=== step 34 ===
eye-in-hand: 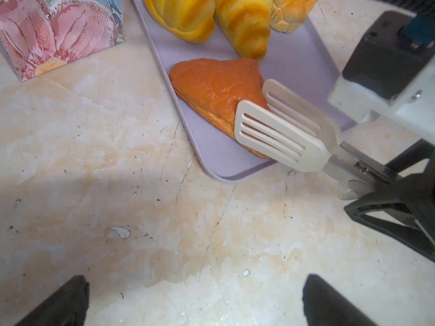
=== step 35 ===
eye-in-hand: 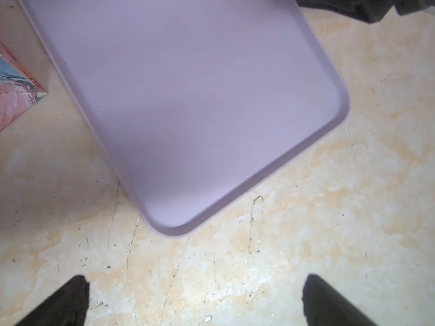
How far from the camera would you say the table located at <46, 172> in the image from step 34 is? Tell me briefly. I'd say 17.5 centimetres.
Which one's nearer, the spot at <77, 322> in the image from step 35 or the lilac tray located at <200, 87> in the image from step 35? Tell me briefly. Closer: the spot at <77, 322> in the image from step 35
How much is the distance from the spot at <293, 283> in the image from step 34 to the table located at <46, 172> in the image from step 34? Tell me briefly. Roughly 25.7 centimetres in a straight line.
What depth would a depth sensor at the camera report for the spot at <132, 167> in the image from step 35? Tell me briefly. The depth is 21.8 centimetres.
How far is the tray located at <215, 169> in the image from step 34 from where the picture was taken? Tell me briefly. Its depth is about 23.9 centimetres.
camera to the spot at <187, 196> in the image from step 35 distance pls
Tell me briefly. Approximately 22.8 centimetres.
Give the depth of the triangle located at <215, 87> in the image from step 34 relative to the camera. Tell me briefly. Maybe 21.9 centimetres.
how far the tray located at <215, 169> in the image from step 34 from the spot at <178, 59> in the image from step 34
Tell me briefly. Somewhere around 13.1 centimetres.
